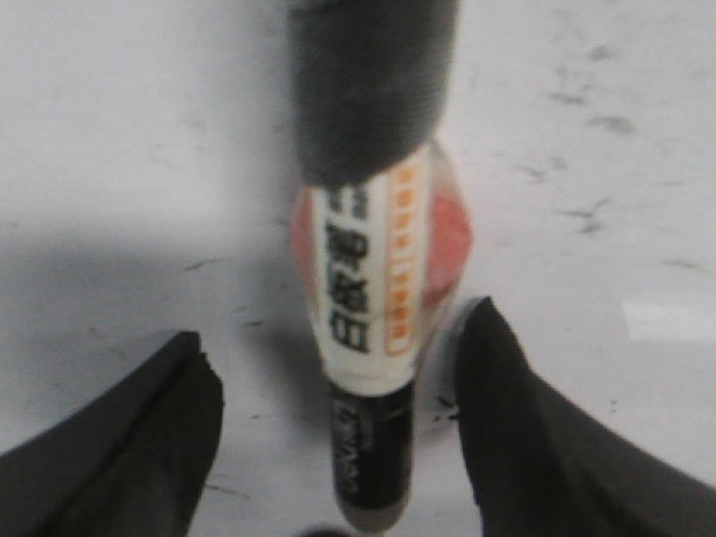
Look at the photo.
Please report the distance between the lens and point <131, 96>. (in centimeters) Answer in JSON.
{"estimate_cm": 9.9}
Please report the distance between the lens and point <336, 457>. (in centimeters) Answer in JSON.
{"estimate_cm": 11.0}
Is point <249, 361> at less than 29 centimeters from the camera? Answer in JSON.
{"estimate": true}
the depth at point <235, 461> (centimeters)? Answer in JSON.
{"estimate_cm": 15.1}
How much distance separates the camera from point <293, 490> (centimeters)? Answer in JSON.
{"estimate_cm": 15.7}
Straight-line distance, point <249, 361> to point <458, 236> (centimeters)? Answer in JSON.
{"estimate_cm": 5.6}
